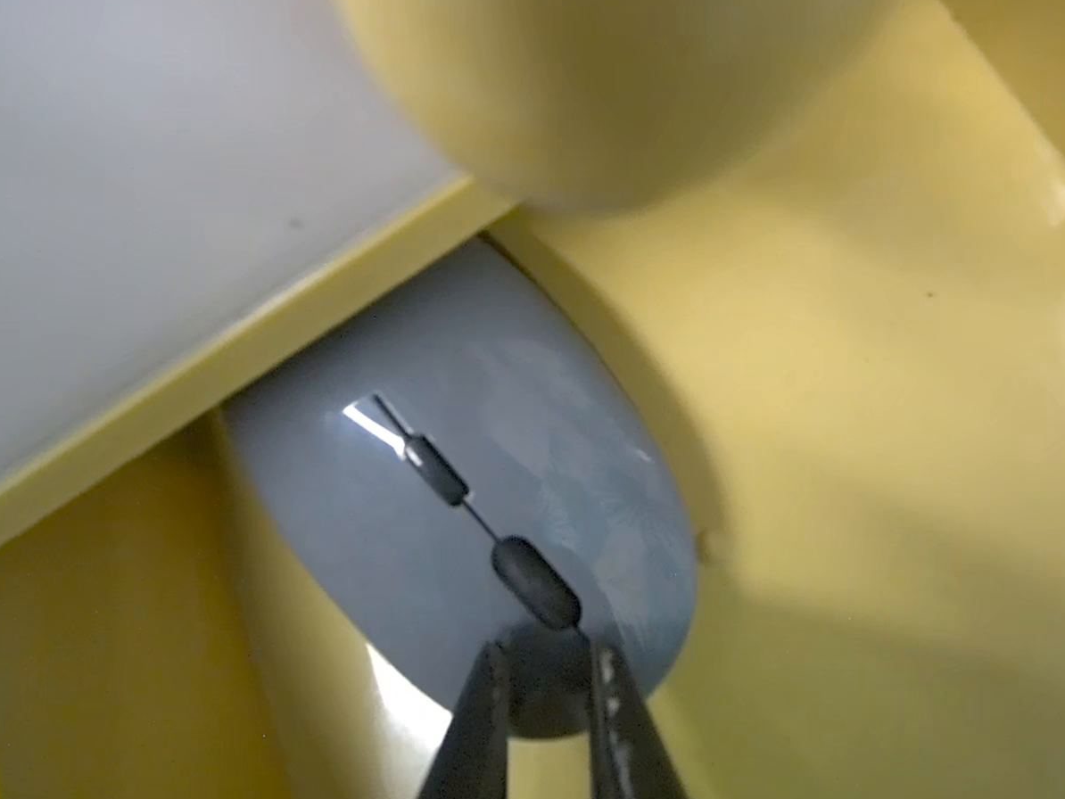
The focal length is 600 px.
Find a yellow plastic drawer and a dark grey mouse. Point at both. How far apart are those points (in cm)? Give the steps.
Yellow plastic drawer: pixel (1052, 644), depth ≈ 10.7 cm
Dark grey mouse: pixel (451, 432), depth ≈ 9.7 cm
Offset in the image plane ≈ 11.2 cm
Depth offset = 10.7 - 9.7 = 1.0 cm
Distance = sqrt(offset in the image plane^2 + depth offset^2) = sqrt(11.2^2 + 1.0^2) = 11.2 cm
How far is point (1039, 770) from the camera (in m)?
0.104
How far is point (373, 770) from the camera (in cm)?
11.7
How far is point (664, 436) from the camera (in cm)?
12.4
